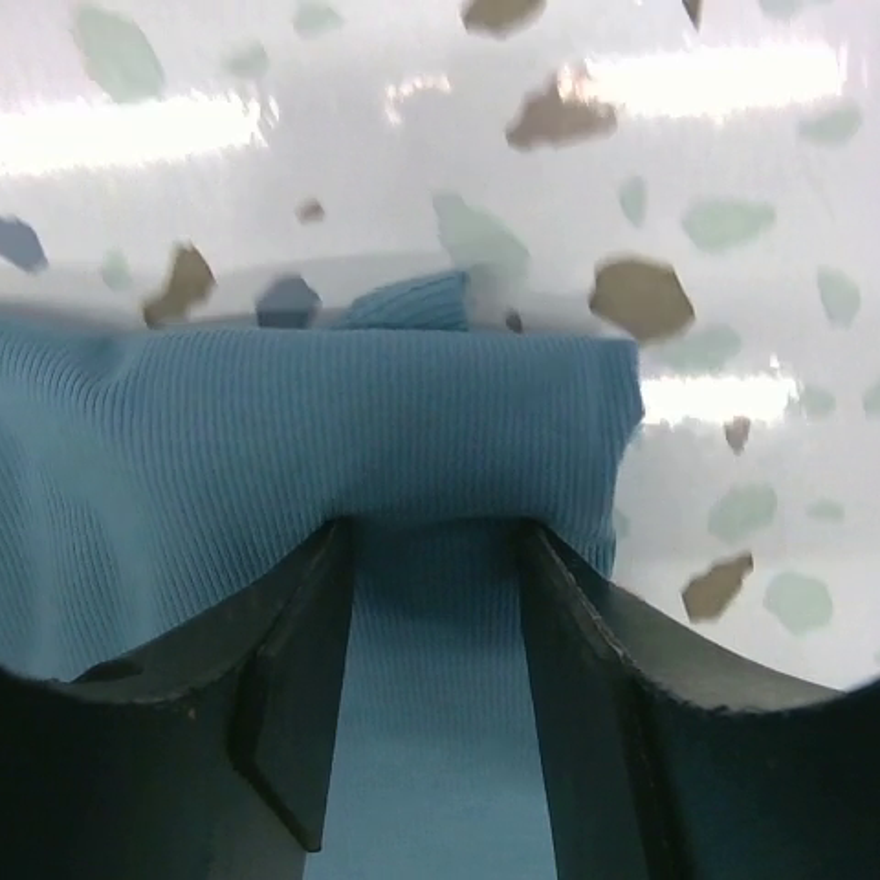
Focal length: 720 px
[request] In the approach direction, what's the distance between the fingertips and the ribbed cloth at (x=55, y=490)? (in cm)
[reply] Approx. 1.3 cm.
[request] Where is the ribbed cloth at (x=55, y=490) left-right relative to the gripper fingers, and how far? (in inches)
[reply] Probably 3.3 in to the left.
